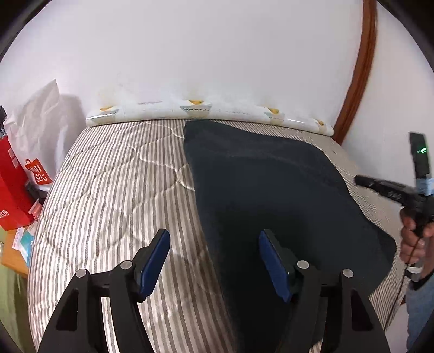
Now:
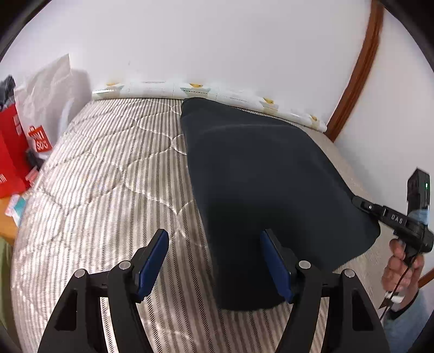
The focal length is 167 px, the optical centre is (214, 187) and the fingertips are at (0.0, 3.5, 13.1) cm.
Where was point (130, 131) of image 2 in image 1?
[131, 165]
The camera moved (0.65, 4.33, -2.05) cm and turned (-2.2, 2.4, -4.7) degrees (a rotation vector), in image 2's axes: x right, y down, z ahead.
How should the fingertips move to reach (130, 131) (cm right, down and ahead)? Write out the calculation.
In image 1: (131, 165)
Lens distortion: too large to triangulate
Depth ≈ 26.2 cm
Right of the camera ≈ -15.0 cm
Down from the camera ≈ -10.1 cm
From the fingertips = (right, down, depth) − fingertips = (-15.0, -10.1, 26.2) − (0.0, 3.5, 13.1) = (-15.0, -13.6, 13.1) cm
If I closed now, would that point be between the fingertips? no
